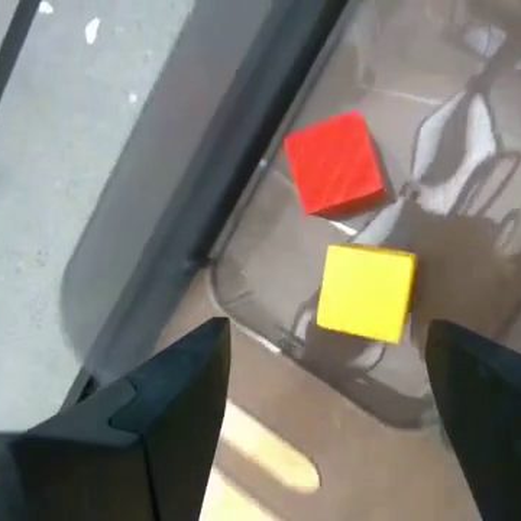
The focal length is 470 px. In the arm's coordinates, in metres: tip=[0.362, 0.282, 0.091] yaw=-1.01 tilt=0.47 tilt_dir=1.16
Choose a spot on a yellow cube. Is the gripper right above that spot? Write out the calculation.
Yellow cube: at (366, 294)
Going straight down, the gripper lands at: (360, 325)
Gap right in the image ≈ 0.003 m
Gap up in the image ≈ 0.010 m
Image right, in the arm's axes = (cos(yaw), sin(yaw)) = (cos(-1.01), sin(-1.01)) = (0.532, -0.847)
Image up, in the arm's axes = (-sin(yaw), cos(yaw)) = (0.847, 0.532)
Move = gap right * image right + gap up * image up = 0.003 * (0.532, -0.847) + 0.010 * (0.847, 0.532) = (0.010, 0.003) m
New position = tip + move = (0.362, 0.282) + (0.010, 0.003) = (0.372, 0.285) m
Length of the move = sqrt(0.010^2 + 0.003^2) = 0.010 m
Lined up (within 0.02 m)? 0.010 < 0.02, so yes
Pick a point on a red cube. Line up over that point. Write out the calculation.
Red cube: at (335, 164)
Going straight down, the gripper lands at: (360, 325)
Gap right in the image ≈ -0.007 m
Gap up in the image ≈ 0.055 m
Image right, in the arm's axes = (cos(yaw), sin(yaw)) = (cos(-1.01), sin(-1.01)) = (0.532, -0.847)
Image up, in the arm's axes = (-sin(yaw), cos(yaw)) = (0.847, 0.532)
Move = gap right * image right + gap up * image up = -0.007 * (0.532, -0.847) + 0.055 * (0.847, 0.532) = (0.043, 0.035) m
New position = tip + move = (0.362, 0.282) + (0.043, 0.035) = (0.405, 0.317) m
Length of the move = sqrt(0.043^2 + 0.035^2) = 0.055 m
Lined up before the move (within 0.02 m)? 0.055 >= 0.02, so no
